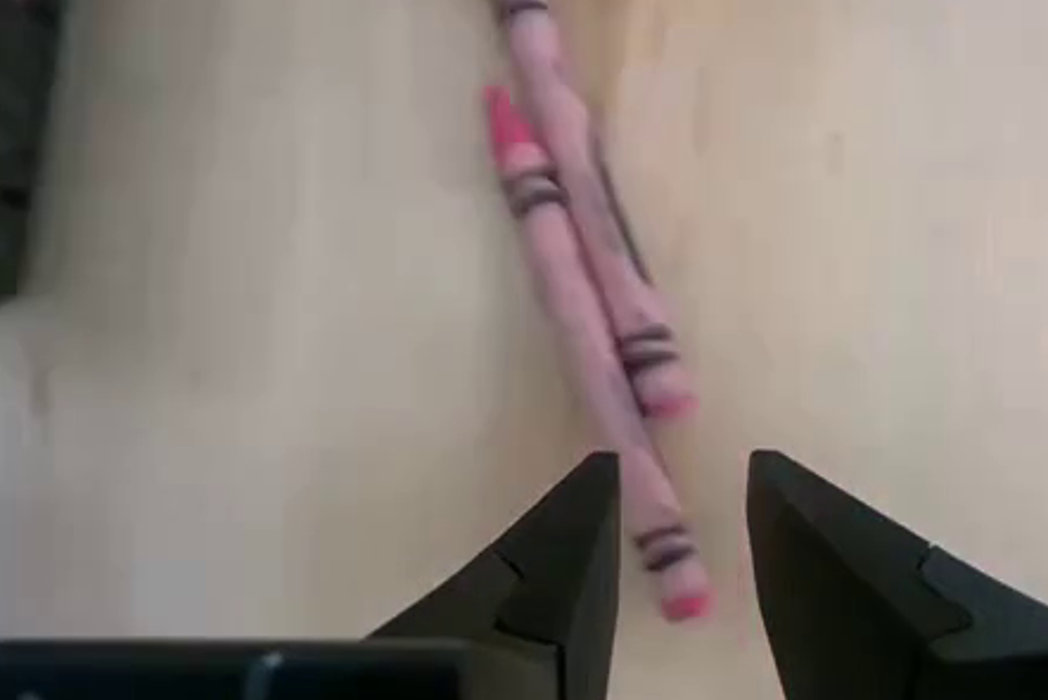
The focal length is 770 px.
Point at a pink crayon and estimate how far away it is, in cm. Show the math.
Position in the image: (537, 198)
Endpoints: (494, 89), (690, 616)
Size in pixels = √((690 - 494)² + (616 - 89)²) = 562 px
Actual size ≈ 9.3 cm
Depth = focal length × actual size / size in pixels = 770 × 9.3 / 562 = 12.7 cm
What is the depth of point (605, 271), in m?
0.127
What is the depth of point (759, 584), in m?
0.100
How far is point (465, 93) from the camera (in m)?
0.129
